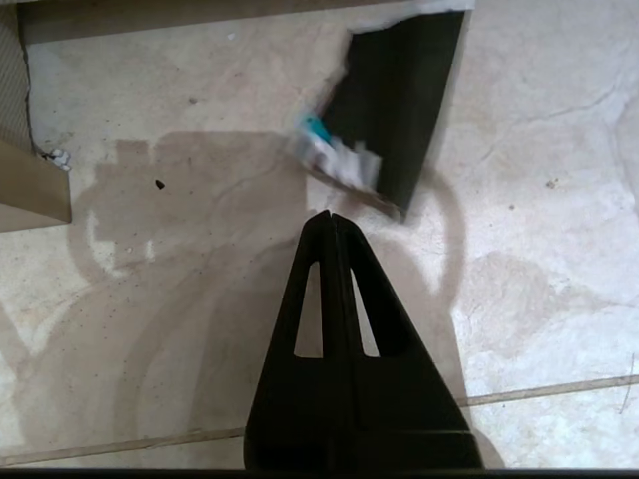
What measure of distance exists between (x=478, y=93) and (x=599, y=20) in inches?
1.82

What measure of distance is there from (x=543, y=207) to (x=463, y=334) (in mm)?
44

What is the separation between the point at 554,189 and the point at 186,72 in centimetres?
11.6

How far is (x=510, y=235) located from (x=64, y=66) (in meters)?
0.144

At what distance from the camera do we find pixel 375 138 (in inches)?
4.87

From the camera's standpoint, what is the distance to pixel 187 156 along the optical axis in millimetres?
128

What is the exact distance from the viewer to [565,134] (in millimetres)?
134

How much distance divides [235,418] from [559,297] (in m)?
0.099

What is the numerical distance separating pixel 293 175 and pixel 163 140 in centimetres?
4.1

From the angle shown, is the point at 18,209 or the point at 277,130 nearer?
the point at 18,209

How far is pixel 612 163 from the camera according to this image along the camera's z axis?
0.441 ft

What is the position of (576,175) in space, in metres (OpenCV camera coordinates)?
(0.076, -0.019, 0.133)

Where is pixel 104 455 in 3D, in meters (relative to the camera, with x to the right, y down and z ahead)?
(-0.060, 0.060, 0.116)

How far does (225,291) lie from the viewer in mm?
123

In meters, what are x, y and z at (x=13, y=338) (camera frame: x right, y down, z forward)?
(-0.088, 0.028, 0.118)

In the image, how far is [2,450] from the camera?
114mm

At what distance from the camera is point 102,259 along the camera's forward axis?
4.83 inches

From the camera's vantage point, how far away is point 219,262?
0.124 metres

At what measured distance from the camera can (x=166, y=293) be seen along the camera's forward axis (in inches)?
4.79
